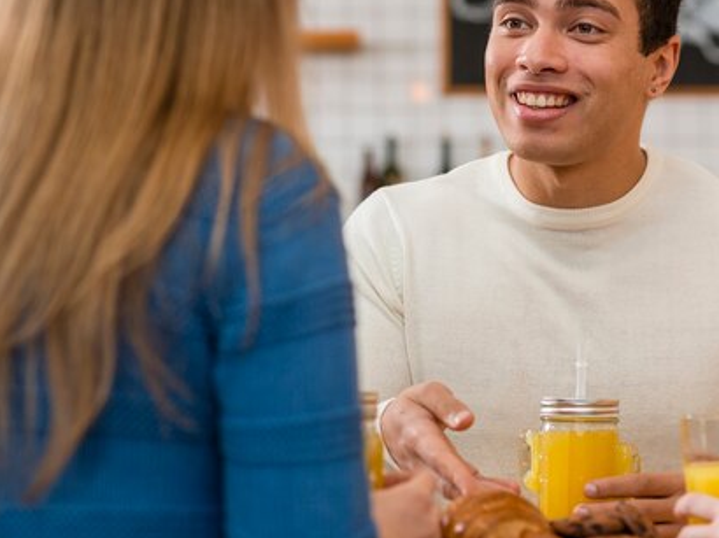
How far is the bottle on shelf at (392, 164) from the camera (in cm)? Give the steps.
Edge pixels: (386, 137), (394, 184)
True size ~ 13.0 cm
Size in pixels = sqrt((394 - 386)**2 + (184 - 137)**2) = 48 px
Focal length ~ 1670 px
Depth = focal length * true size / size in pixels = 1670 * 13.0 / 48 = 452.3 cm
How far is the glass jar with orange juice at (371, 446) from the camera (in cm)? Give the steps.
Edge pixels: (368, 391), (377, 488)
True size ~ 9.1 cm
Size in pixels = sqrt((377 - 368)**2 + (488 - 391)**2) = 97 px
Depth = focal length * true size / size in pixels = 1670 * 9.1 / 97 = 156.7 cm
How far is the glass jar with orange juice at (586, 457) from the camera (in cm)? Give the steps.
Edge pixels: (561, 398), (561, 519)
True size ~ 13.7 cm
Size in pixels = 519 - 398 = 121 px
Depth = focal length * true size / size in pixels = 1670 * 13.7 / 121 = 189.1 cm
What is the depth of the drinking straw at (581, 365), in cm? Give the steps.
Edge pixels: (582, 337), (580, 400)
True size ~ 8.0 cm
Size in pixels = sqrt((582 - 580)**2 + (400 - 337)**2) = 63 px
Depth = focal length * true size / size in pixels = 1670 * 8.0 / 63 = 212.1 cm
